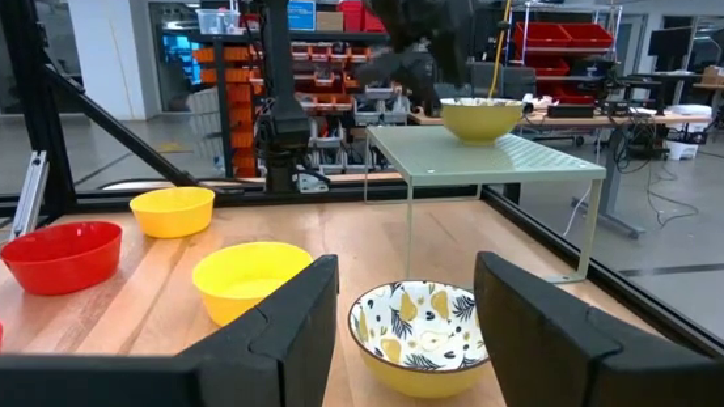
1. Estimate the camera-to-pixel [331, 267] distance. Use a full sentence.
The estimated depth of pixel [331, 267] from the camera is 3.7 inches.
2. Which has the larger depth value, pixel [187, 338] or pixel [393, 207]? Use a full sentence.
Out of pixel [187, 338] and pixel [393, 207], the one further from the camera is pixel [393, 207].
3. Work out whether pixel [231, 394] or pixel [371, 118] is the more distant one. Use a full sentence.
For pixel [231, 394] versus pixel [371, 118], the deeper object is pixel [371, 118].
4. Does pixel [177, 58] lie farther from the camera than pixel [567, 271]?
yes
